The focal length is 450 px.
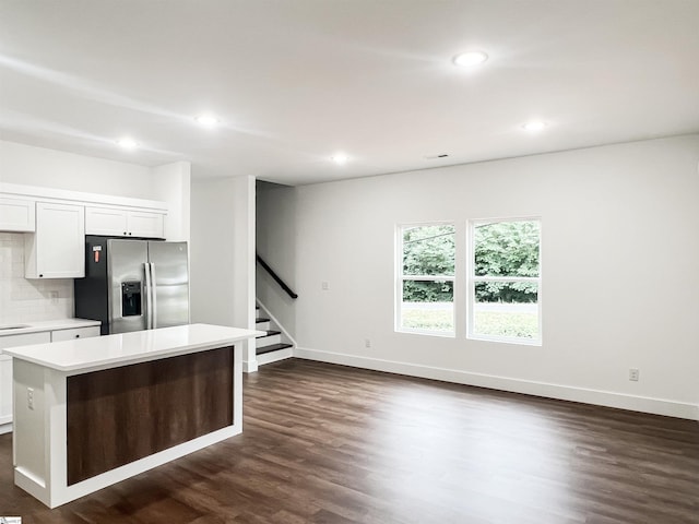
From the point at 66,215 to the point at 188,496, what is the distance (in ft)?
10.2

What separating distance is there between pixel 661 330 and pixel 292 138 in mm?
3988

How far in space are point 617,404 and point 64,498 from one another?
15.6 feet

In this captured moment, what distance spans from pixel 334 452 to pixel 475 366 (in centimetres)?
252

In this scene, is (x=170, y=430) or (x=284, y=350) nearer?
(x=170, y=430)

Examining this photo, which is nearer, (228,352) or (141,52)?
(141,52)

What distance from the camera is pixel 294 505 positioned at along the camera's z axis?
270cm

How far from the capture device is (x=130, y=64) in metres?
2.63

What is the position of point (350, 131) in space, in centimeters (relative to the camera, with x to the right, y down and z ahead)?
(0, -117, 401)

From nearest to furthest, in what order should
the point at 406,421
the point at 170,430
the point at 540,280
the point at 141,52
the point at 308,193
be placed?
the point at 141,52, the point at 170,430, the point at 406,421, the point at 540,280, the point at 308,193

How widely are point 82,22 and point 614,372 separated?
5.15 metres

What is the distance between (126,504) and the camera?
2715mm

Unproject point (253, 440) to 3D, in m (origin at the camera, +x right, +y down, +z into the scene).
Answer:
(-0.80, 1.49, 3.72)

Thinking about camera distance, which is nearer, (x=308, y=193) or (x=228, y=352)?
(x=228, y=352)

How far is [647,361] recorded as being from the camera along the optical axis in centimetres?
436

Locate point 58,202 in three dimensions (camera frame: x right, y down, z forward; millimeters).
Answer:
(-2852, -583, 4375)

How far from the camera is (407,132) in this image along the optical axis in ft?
13.3

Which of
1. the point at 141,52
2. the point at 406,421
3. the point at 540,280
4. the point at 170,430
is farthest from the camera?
the point at 540,280

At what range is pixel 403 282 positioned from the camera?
6.10m

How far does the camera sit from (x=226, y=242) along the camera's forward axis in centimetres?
636

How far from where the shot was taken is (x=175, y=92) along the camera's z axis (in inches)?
120

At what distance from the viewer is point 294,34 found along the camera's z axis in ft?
7.47

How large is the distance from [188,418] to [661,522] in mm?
3172
